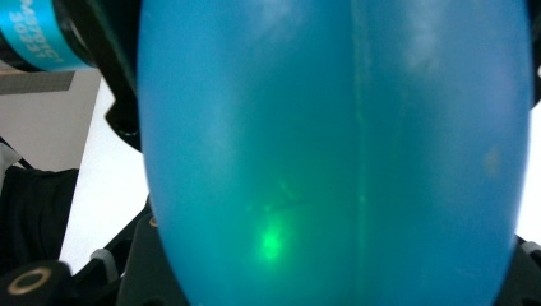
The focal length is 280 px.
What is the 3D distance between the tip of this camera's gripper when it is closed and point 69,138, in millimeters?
1345

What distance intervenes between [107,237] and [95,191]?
48mm

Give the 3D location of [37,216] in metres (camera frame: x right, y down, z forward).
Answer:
(-0.314, 0.085, 0.372)

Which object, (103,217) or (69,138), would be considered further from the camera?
(69,138)

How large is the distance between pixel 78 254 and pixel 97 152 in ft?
0.32

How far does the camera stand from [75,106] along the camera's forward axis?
1237mm

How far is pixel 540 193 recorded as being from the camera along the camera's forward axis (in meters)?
0.23

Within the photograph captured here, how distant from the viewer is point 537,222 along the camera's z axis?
0.22 m

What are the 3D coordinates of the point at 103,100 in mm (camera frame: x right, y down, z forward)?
(-183, -59, 305)

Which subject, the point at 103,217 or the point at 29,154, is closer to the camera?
the point at 103,217

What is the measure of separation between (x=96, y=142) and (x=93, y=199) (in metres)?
0.06

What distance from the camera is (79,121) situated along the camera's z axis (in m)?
1.20

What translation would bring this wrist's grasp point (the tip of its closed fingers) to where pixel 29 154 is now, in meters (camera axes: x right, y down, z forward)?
(-0.988, -0.003, 1.011)

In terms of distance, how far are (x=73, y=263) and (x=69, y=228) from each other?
31 mm

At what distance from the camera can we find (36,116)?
1225 millimetres

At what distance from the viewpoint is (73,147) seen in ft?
3.71

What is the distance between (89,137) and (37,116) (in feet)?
4.19

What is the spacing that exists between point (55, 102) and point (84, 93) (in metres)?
0.13

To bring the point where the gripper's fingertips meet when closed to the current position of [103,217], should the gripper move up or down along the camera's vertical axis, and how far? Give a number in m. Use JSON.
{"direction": "down", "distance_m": 0.047}

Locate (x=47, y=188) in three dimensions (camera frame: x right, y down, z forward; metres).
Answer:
(-0.328, 0.051, 0.406)

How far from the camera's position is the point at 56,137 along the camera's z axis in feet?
3.82

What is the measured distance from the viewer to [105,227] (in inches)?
9.27

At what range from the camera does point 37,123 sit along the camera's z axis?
1.21 metres
